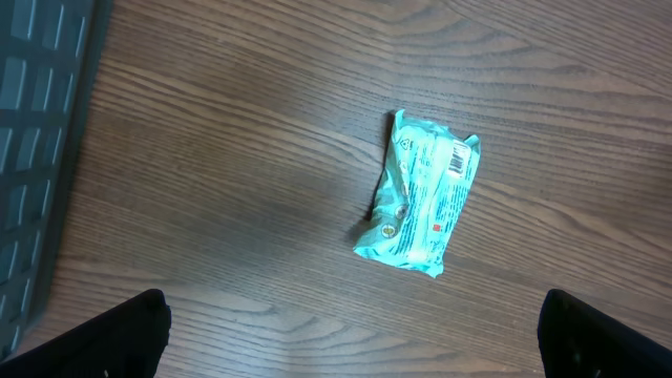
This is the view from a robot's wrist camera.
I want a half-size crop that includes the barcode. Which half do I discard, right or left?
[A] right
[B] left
[B] left
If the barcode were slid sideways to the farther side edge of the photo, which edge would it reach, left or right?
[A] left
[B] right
[A] left
